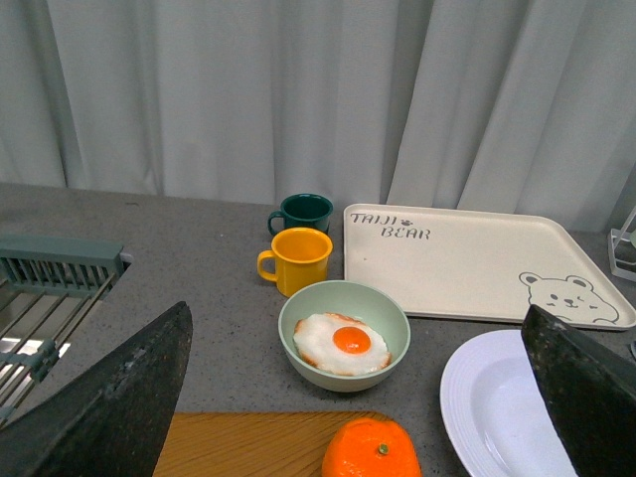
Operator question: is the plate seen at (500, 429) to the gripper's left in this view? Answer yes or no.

No

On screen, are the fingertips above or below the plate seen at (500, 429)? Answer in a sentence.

In the shot, the fingertips are above the plate seen at (500, 429).

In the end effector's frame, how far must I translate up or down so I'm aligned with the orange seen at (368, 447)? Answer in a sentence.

The gripper's vertical error to the orange seen at (368, 447), expressed in its own frame, is 20.6 cm down.

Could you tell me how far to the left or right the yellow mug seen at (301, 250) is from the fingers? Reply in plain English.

For the yellow mug seen at (301, 250): 3.1 cm to the left.

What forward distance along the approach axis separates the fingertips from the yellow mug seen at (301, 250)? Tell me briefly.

About 38.4 cm, forward only.

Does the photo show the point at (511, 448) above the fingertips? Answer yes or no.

No.

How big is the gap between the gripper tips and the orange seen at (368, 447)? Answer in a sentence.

Distance is 22.8 cm.

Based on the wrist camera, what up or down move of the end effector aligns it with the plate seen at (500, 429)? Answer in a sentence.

Go 27.2 cm down.

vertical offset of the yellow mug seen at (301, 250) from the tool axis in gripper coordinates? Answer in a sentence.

The up/down move of the end effector in its own frame that lines it up with the yellow mug seen at (301, 250) is 21.1 cm down.

